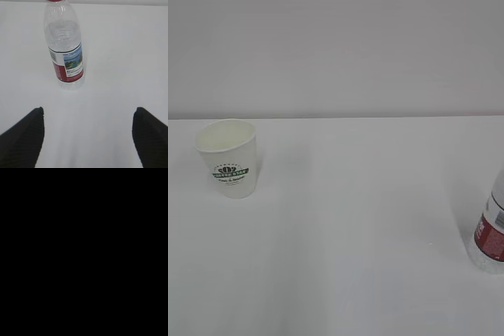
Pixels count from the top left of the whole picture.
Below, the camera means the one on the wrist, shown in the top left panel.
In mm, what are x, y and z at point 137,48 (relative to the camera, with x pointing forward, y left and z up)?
(466, -147, 98)

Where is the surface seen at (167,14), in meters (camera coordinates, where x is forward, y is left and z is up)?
(0.550, -0.273, 0.226)

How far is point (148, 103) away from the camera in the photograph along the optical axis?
36.8cm

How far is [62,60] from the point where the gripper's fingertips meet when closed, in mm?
208

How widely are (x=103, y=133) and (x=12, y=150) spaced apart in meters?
0.276

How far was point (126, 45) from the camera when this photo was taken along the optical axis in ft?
1.557

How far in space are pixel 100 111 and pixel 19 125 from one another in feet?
0.915

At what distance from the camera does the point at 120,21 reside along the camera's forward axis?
0.537m

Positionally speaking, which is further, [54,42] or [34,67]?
[34,67]

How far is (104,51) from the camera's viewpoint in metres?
0.462

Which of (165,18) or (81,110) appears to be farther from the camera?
(165,18)

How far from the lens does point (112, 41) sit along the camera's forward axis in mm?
485

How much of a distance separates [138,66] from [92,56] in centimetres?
12.2

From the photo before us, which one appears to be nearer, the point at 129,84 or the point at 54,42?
the point at 54,42

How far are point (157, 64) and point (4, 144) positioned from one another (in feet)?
1.387

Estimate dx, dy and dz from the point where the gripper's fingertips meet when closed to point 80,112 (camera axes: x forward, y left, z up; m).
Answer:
(0.240, 0.009, -0.039)

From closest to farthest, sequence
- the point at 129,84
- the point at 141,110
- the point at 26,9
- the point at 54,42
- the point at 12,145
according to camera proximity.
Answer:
the point at 12,145, the point at 141,110, the point at 54,42, the point at 129,84, the point at 26,9

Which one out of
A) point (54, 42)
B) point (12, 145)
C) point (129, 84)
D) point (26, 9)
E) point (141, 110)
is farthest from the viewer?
point (26, 9)

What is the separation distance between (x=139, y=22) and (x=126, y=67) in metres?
0.193

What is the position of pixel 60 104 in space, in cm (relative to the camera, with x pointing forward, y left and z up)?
(37.5, 5.1, -4.3)

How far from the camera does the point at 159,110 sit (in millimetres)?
357

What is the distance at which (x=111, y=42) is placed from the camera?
0.482 meters

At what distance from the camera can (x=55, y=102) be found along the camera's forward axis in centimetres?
37.8

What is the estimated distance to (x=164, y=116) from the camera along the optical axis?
0.350m

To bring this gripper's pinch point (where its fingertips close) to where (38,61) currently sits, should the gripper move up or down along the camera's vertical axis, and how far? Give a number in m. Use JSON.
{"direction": "up", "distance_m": 0.079}

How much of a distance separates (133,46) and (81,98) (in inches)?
8.55

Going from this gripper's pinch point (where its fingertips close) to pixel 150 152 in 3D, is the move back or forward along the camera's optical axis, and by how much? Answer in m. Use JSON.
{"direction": "back", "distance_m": 0.031}
